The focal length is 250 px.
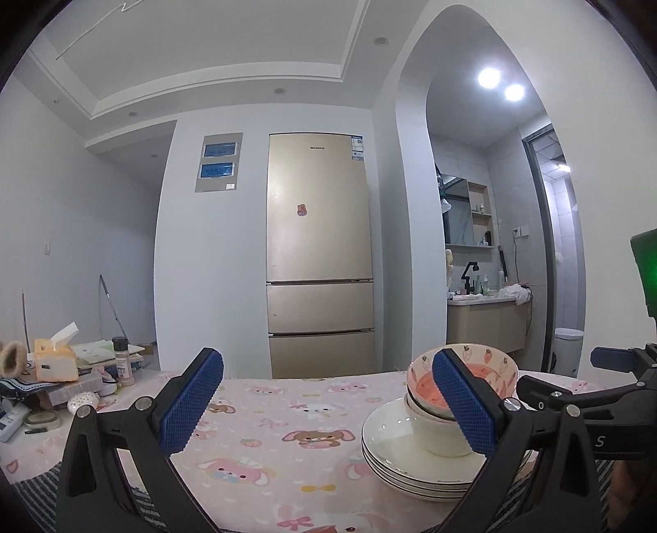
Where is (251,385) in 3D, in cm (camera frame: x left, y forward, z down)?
(16.6, 49.3, 23.6)

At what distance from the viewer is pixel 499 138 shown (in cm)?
175.3

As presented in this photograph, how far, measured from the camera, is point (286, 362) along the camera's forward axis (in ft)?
3.794

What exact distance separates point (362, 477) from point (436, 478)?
85 mm

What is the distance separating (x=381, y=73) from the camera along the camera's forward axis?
137.7cm

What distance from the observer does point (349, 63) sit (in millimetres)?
1300

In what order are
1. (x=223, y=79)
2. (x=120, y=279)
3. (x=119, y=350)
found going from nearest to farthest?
(x=119, y=350), (x=223, y=79), (x=120, y=279)

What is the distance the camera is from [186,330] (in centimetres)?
157.4

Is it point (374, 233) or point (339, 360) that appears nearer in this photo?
point (339, 360)

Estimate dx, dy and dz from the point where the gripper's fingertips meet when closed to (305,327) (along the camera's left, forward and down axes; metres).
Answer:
(0.109, 1.048, 0.206)

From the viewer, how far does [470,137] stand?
1.887 meters

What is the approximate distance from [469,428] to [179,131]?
2.383m

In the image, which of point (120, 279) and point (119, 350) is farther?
point (120, 279)

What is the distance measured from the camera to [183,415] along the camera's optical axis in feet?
0.218

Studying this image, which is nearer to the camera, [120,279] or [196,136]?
[196,136]

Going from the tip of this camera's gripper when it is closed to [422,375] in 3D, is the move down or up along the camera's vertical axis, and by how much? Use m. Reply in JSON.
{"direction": "down", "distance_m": 0.078}

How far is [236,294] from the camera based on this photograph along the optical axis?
1.637 m

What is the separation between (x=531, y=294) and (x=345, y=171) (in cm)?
163.3

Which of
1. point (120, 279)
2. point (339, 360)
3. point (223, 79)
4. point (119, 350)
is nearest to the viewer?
point (119, 350)

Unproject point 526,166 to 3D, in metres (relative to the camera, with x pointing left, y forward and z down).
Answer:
(-1.695, 1.507, -0.945)

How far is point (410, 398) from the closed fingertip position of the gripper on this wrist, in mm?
145

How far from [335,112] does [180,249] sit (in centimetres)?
165.0

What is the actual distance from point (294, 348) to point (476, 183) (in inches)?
81.69

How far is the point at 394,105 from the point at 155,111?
2000 mm

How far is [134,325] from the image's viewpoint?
261.0cm

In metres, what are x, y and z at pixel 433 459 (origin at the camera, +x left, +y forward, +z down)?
(-0.109, 0.195, 0.190)

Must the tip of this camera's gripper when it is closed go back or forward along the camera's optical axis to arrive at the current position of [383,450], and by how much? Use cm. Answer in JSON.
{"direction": "forward", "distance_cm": 8.6}
